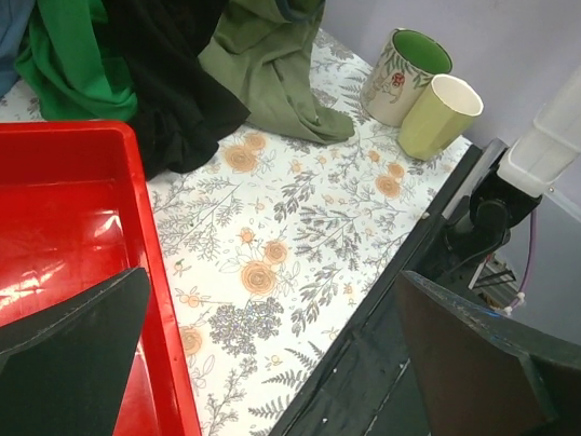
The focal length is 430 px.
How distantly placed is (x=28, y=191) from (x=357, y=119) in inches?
18.82

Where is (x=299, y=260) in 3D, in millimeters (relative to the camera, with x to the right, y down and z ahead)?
(11, 51, 502)

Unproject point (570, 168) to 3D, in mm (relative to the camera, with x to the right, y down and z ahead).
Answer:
(479, -84, 737)

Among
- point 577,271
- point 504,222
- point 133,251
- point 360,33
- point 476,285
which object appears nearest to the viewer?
point 133,251

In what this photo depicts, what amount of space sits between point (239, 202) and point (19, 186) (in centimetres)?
23.8

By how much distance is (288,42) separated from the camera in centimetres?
64.2

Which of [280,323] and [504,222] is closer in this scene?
[280,323]

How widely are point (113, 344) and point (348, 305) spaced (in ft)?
1.303

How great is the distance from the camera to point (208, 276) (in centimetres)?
45.2

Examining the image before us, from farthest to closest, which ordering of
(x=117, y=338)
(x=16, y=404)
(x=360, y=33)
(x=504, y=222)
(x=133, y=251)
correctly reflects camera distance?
1. (x=360, y=33)
2. (x=504, y=222)
3. (x=133, y=251)
4. (x=117, y=338)
5. (x=16, y=404)

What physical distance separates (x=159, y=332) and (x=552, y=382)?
0.320 meters

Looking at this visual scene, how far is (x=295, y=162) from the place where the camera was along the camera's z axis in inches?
23.14

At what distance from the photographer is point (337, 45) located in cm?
78.5

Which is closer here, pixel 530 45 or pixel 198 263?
pixel 198 263

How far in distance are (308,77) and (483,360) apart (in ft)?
2.055

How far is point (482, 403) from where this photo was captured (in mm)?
88

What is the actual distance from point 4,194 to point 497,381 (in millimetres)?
477

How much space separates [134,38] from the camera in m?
0.481

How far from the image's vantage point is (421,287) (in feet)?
0.414

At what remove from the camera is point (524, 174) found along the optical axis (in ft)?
1.519

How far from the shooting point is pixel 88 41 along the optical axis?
0.433 m

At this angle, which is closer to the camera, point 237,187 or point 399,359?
point 399,359

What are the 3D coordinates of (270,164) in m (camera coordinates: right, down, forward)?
(-0.027, -0.071, 0.569)
